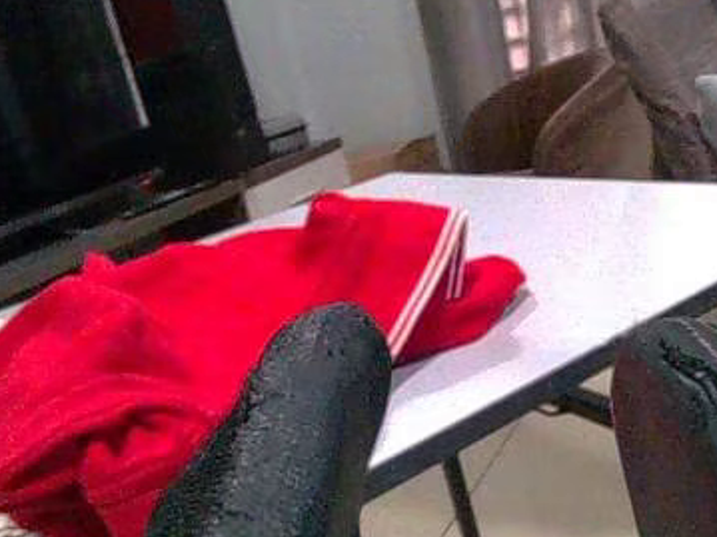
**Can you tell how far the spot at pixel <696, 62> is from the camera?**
109.9 cm

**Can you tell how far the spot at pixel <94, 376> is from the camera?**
34.3 cm

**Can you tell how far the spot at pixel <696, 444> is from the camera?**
7.0 cm

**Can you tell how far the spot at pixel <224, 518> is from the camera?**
6.1 cm

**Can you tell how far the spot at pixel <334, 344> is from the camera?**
8.7 cm

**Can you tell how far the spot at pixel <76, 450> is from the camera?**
31.7 cm

